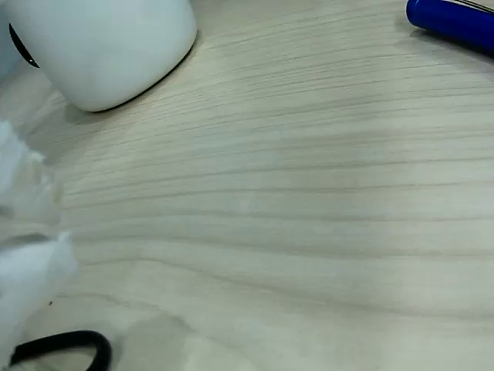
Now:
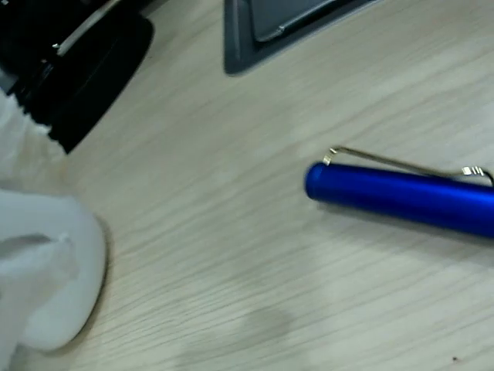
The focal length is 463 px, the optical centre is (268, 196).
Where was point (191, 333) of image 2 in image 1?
[254, 99]
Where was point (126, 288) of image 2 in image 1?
[199, 70]
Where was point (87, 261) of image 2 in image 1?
[173, 36]
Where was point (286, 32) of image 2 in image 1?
out of view
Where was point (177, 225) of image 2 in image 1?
[273, 33]
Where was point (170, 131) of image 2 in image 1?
out of view
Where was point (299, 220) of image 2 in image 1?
[391, 40]
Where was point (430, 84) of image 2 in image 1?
out of view
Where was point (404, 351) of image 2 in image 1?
[464, 133]
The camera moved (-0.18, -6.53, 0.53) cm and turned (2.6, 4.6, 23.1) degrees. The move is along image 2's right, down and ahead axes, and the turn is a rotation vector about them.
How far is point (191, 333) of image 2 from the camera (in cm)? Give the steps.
In image 1: (254, 99)
Lens distortion: too large to triangulate
Depth ≈ 14.8 cm
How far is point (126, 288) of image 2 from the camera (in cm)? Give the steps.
In image 1: (199, 70)
Lens distortion: too large to triangulate
Depth ≈ 18.2 cm
